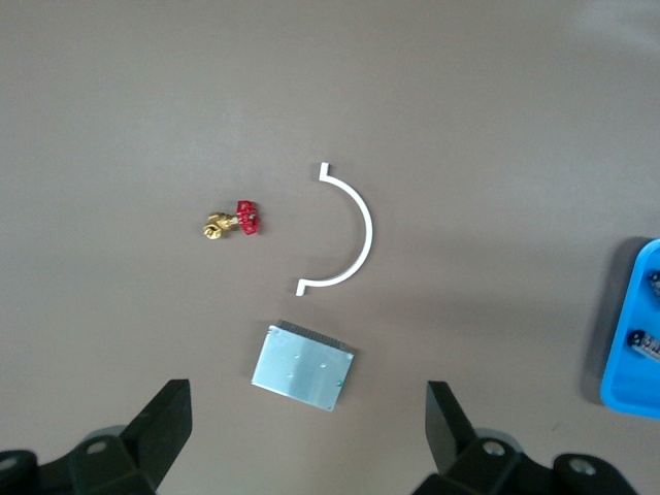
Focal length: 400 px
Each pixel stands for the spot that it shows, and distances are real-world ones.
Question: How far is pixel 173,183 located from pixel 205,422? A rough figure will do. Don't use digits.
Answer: thirty-nine centimetres

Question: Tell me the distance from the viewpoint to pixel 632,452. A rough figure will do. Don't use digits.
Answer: sixty-three centimetres

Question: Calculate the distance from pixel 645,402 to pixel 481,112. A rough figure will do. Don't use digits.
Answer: fifty centimetres

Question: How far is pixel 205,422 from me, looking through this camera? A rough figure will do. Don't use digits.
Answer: sixty-five centimetres

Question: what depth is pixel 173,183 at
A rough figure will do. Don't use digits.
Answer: sixty centimetres

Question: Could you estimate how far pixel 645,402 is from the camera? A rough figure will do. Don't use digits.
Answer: sixty centimetres

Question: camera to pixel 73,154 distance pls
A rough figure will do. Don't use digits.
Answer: sixty centimetres

